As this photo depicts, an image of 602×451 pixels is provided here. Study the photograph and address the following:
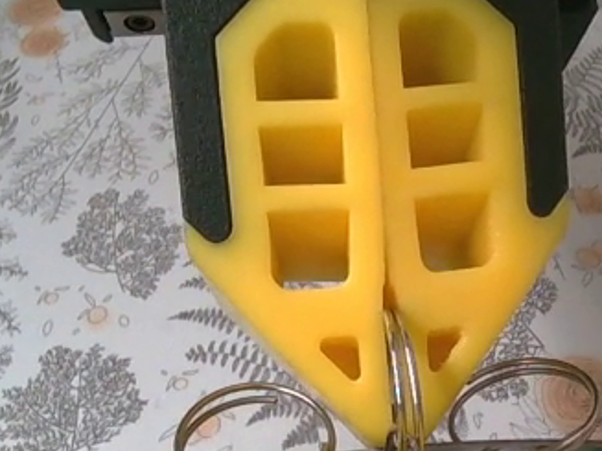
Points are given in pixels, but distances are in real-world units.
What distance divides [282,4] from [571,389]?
269mm

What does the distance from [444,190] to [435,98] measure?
0.039ft

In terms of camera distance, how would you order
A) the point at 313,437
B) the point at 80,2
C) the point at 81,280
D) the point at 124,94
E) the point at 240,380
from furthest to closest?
the point at 124,94, the point at 81,280, the point at 240,380, the point at 313,437, the point at 80,2

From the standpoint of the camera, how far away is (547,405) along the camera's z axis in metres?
0.31

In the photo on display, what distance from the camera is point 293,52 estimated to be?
97 millimetres

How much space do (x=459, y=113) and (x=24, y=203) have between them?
35.3 cm

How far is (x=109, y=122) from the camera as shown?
1.445 feet

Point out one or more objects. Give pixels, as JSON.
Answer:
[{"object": "small silver split ring", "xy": [404, 374]}]

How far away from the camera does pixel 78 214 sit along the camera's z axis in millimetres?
398

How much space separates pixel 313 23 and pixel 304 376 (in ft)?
0.15

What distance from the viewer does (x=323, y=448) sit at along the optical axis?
0.30 metres

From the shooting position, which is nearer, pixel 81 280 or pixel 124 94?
pixel 81 280

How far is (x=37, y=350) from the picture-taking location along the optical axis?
1.141 feet

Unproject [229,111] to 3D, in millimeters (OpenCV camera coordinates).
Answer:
(-9, -14, 92)

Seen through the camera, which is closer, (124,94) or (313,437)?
(313,437)

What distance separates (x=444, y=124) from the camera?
0.311ft

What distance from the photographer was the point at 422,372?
9.3cm

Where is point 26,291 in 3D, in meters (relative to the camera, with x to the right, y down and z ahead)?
(-0.131, 0.032, 0.369)
